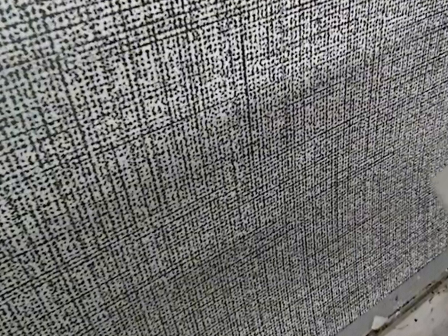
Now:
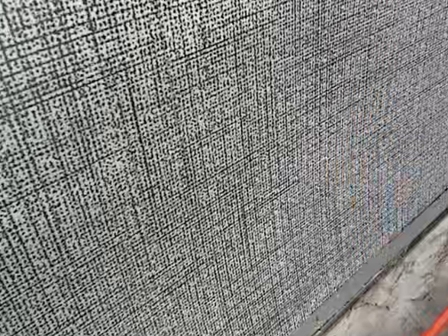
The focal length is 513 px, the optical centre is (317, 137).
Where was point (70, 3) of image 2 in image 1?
out of view
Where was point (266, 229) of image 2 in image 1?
[356, 200]
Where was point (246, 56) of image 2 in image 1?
[359, 11]
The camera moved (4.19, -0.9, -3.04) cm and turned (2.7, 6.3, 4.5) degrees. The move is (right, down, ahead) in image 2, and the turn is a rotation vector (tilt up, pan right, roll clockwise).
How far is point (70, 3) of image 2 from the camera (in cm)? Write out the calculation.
Same point in image 1: out of view, so can't triangulate
Depth ≈ 30.6 cm
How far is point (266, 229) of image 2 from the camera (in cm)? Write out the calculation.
Same point in image 1: (356, 200)
Lens distortion: small, but non-square pixels can throw off triangulation
Depth ≈ 53.4 cm
